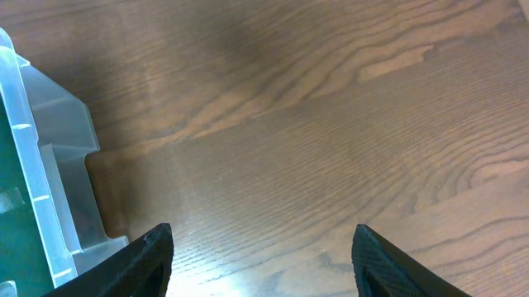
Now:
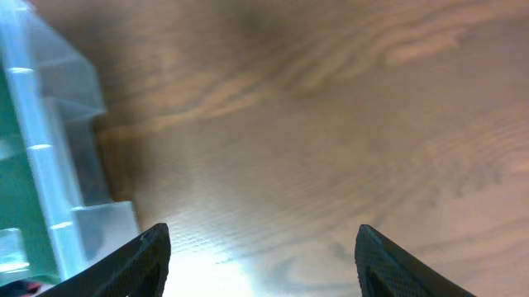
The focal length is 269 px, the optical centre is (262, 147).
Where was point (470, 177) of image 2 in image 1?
[445, 183]
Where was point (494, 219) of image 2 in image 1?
[470, 222]
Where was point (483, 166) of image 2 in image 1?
[456, 172]
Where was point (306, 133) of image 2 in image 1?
[289, 149]
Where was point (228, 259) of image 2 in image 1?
[220, 276]
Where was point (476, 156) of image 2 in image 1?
[449, 163]
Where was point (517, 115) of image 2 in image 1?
[483, 123]
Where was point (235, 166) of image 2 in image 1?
[222, 184]
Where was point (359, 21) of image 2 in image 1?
[333, 42]
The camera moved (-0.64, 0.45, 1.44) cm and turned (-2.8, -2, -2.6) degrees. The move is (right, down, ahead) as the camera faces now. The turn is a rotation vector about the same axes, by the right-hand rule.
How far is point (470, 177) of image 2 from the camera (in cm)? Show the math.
In image 1: (445, 183)
Lens distortion: small
Corrected for the turn = (445, 183) rotated by (2.8, 2, 2.6) degrees = (456, 179)
Parallax in x = 456 − 470 = -14 px
Pixels from centre = 456 − 262 = 194 px
Depth = (focal length × move right − pixels from centre × move ahead) / parallax = (269 × (-0.64) − 194 × 1.44) / (-14) = (-172.16 − 279.36) / (-14) = -451.52 / (-14) = 32.3 cm
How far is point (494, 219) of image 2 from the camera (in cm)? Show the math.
In image 1: (470, 222)
Lens distortion: small
Corrected for the turn = (470, 222) rotated by (2.8, 2, 2.6) degrees = (479, 220)
Parallax in x = 479 − 494 = -15 px
Pixels from centre = 479 − 262 = 217 px
Depth = (focal length × move right − pixels from centre × move ahead) / parallax = (269 × (-0.64) − 217 × 1.44) / (-15) = (-172.16 − 312.48) / (-15) = -484.64 / (-15) = 32.3 cm
